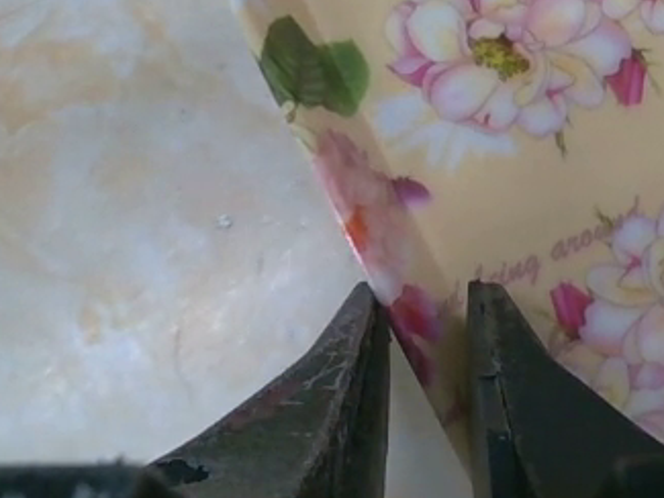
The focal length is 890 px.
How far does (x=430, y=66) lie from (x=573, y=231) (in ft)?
0.124

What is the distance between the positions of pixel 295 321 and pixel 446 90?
0.048 m

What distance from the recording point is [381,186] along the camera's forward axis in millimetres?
151

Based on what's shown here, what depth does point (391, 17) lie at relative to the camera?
151 mm

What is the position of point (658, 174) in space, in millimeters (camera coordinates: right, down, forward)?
(57, -13, 146)

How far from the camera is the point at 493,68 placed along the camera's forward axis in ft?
0.490

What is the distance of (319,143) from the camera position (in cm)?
14.6

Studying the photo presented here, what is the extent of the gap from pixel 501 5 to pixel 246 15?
0.142 ft

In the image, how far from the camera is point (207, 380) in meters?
0.159

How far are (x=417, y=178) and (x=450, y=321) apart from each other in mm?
25

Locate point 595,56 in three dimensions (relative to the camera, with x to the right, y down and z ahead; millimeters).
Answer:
(46, -33, 147)

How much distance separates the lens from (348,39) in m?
0.153

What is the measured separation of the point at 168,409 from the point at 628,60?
100mm

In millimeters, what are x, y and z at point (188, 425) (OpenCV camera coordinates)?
(-24, 30, 160)

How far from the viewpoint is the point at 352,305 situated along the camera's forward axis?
13.2 cm

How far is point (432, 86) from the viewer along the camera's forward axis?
0.151 metres

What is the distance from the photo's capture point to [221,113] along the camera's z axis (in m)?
0.159

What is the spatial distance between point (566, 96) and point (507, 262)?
0.100 feet
